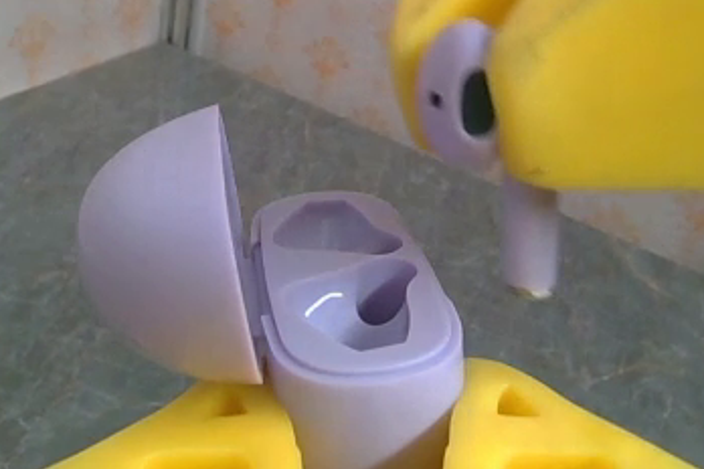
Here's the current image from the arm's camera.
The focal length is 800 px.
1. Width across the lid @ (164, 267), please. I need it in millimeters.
Looks like 18 mm.
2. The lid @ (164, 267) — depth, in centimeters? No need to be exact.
8 cm, roughly.
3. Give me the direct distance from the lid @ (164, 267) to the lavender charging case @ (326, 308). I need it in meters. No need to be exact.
My estimate is 0.02 m.
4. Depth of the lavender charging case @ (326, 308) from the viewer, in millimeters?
Approximately 91 mm.
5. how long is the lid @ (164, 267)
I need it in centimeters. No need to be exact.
It's 3 cm long.
